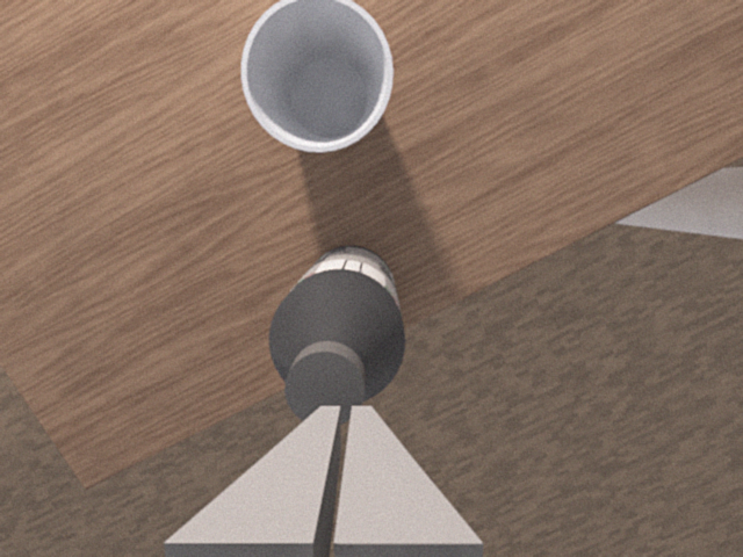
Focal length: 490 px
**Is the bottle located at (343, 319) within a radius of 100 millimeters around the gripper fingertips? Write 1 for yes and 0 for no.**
1

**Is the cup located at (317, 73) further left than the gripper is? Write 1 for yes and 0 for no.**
1

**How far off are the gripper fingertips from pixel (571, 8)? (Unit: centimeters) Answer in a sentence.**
From the end effector fingertips to pixel (571, 8) it is 33.2 centimeters.

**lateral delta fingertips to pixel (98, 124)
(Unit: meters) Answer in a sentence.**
The lateral move that lines the hand up with pixel (98, 124) is 0.193 meters left.

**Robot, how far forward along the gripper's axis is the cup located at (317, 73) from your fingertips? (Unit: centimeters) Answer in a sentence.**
Only counting the approach direction, the cup located at (317, 73) is forward of the fingertip plane by 21.1 centimeters.

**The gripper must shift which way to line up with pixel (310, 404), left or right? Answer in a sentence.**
In the photo, pixel (310, 404) is found to the left of the gripper.

